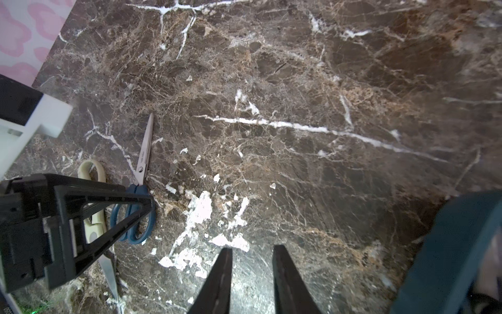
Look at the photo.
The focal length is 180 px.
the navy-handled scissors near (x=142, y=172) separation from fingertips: 0.227 m
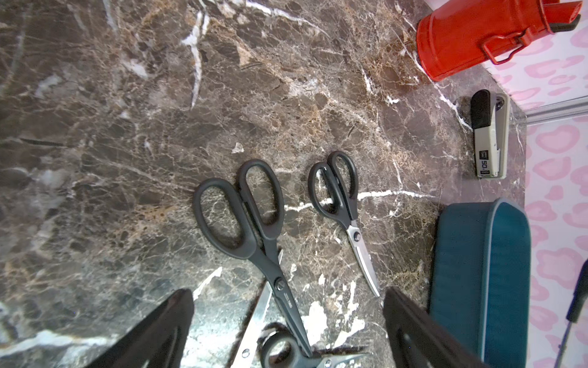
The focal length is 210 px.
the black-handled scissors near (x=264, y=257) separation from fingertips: 0.078 m
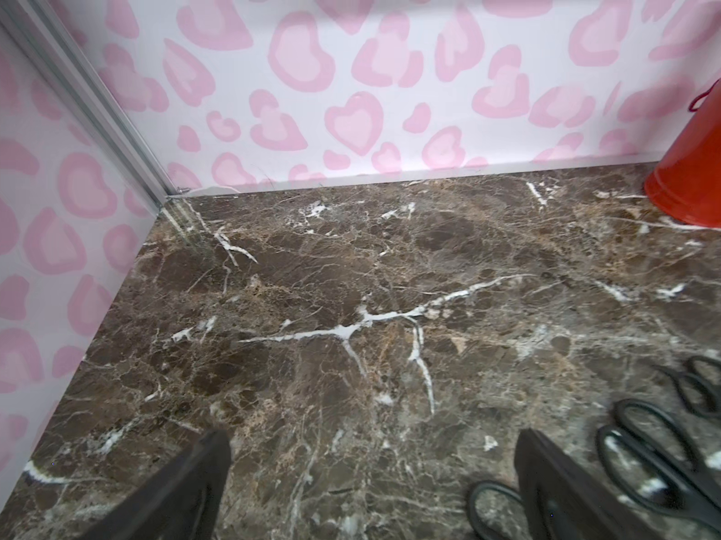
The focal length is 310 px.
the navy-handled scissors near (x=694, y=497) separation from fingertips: 0.245 m
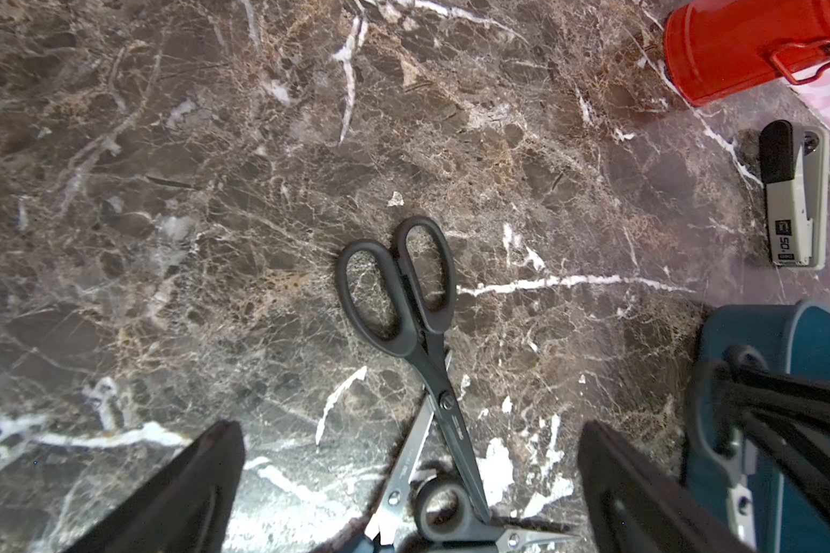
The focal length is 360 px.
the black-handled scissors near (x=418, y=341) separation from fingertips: 0.111 m
